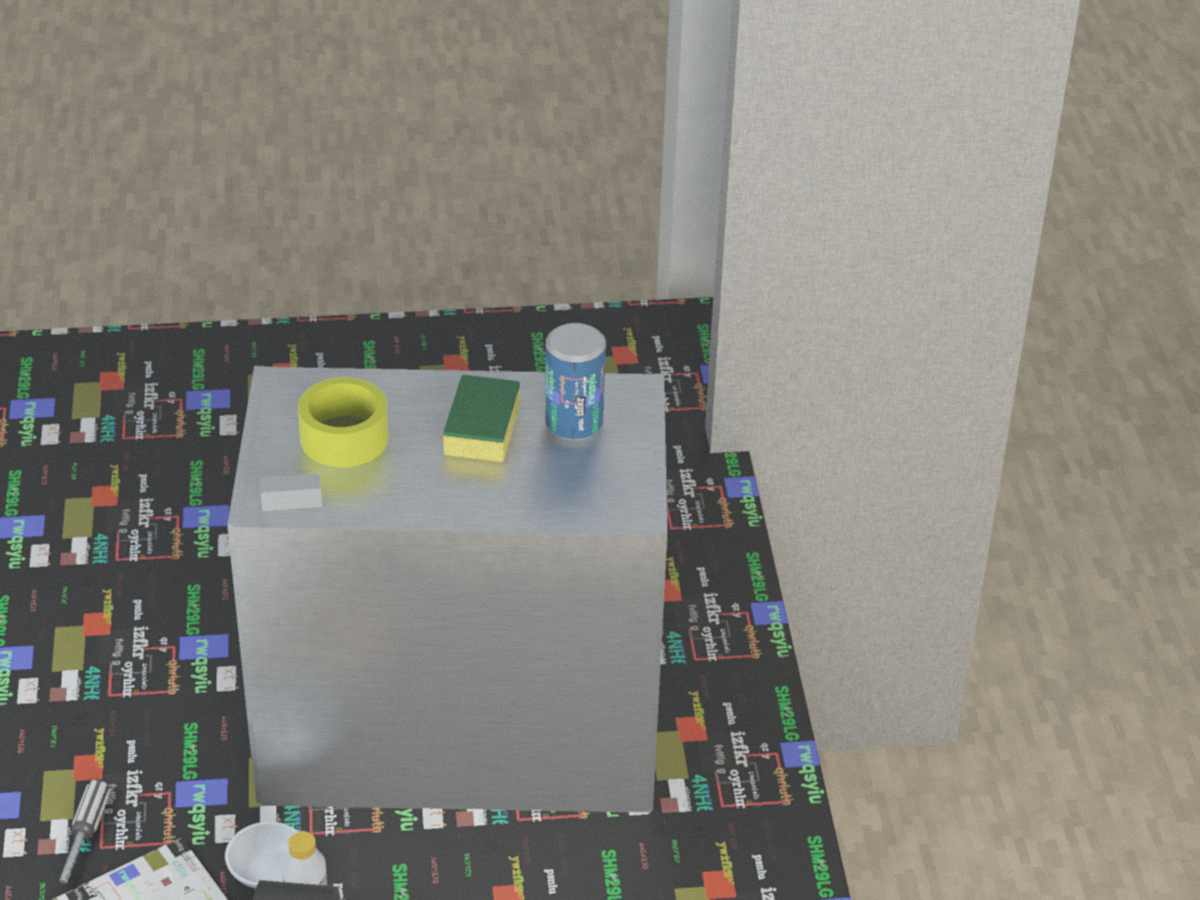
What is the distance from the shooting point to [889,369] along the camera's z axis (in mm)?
3480

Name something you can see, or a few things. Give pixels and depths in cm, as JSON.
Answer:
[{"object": "bowl", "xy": [259, 852], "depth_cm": 298.6}]

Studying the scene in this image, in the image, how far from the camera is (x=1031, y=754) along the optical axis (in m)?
3.995

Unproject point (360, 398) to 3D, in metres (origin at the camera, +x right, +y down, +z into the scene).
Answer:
(-0.270, -0.058, 2.867)

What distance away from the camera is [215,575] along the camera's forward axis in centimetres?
334.1

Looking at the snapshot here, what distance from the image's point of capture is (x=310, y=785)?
3.021 metres

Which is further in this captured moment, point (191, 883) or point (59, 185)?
point (59, 185)

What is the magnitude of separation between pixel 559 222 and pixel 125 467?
1707 mm

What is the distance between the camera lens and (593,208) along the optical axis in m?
5.072

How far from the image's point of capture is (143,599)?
330.5 centimetres

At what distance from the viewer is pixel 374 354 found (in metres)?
3.694

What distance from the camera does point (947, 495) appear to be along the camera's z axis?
11.968ft

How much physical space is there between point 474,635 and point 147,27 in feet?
9.968

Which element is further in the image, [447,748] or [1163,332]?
[1163,332]

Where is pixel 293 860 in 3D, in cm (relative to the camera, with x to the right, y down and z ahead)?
(-34.3, 45.9, 284.4)

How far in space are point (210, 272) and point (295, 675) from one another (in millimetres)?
2117

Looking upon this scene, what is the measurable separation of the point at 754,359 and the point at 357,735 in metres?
0.824
